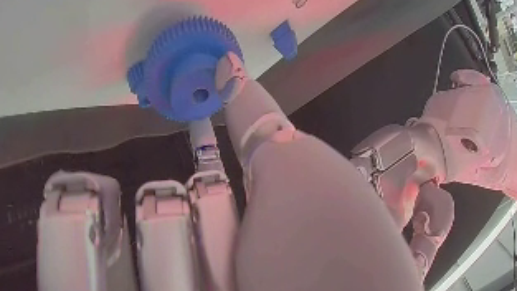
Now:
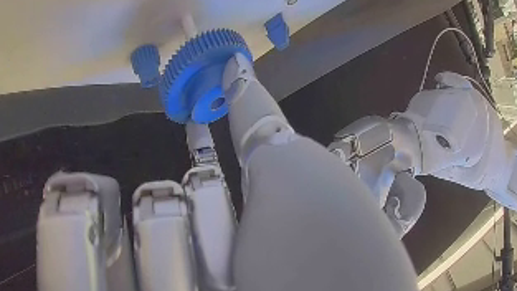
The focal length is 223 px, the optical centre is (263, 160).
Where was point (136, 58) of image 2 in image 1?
[132, 76]
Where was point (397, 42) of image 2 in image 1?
[403, 46]
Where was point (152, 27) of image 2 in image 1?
[150, 38]
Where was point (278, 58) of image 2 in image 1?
[286, 69]
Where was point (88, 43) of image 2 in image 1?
[80, 59]
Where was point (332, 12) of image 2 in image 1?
[340, 17]
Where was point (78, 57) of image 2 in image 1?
[71, 74]
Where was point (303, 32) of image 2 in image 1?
[312, 40]
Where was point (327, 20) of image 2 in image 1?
[335, 26]
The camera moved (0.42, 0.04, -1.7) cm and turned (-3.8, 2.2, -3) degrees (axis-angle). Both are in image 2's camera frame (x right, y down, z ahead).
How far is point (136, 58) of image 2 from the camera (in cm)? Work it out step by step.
In image 1: (132, 76)
Lens distortion: too large to triangulate
Depth ≈ 14.0 cm
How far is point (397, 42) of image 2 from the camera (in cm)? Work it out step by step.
In image 1: (403, 46)
Lens distortion: too large to triangulate
Depth ≈ 58.4 cm
